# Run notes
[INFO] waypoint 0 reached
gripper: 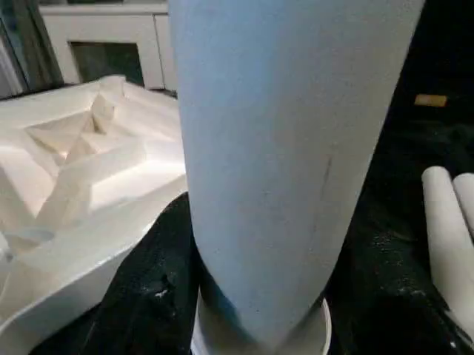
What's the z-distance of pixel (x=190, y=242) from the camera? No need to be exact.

3 inches

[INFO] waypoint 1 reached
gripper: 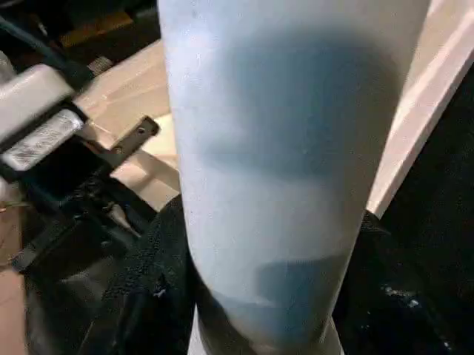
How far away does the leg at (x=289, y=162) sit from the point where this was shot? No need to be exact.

2 inches

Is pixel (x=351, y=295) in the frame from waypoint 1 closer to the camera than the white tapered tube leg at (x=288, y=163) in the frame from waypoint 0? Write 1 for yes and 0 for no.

0

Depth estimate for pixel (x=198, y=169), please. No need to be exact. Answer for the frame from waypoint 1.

2 inches

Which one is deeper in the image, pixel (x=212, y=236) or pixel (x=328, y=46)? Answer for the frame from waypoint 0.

pixel (x=212, y=236)

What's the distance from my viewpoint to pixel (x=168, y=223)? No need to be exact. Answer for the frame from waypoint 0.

3 inches

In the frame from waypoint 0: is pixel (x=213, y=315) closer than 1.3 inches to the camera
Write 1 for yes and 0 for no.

0

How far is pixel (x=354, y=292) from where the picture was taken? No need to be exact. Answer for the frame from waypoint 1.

3 inches

